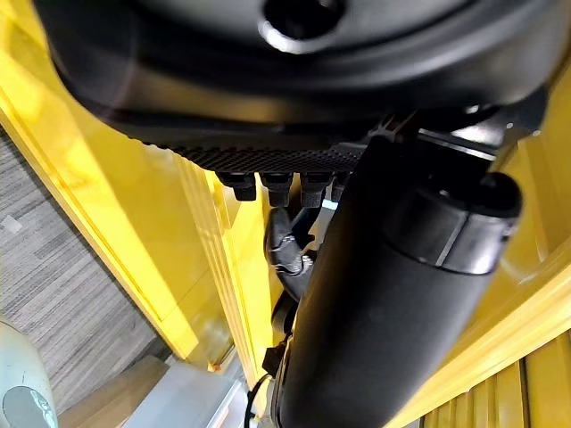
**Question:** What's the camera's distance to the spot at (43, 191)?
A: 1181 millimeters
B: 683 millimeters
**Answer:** B

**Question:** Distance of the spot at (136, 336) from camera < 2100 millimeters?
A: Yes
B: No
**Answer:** A

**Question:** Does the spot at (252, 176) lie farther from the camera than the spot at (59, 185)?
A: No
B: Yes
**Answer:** A

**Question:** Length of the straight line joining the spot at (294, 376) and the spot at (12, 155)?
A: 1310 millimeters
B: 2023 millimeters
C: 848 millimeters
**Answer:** C

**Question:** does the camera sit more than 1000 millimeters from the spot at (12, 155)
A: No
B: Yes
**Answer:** A

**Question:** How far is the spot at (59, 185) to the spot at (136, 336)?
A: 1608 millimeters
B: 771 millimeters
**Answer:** B

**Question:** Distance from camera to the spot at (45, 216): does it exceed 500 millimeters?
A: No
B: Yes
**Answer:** B

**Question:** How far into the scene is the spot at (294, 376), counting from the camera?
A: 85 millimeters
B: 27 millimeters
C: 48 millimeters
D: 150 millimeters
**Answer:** A

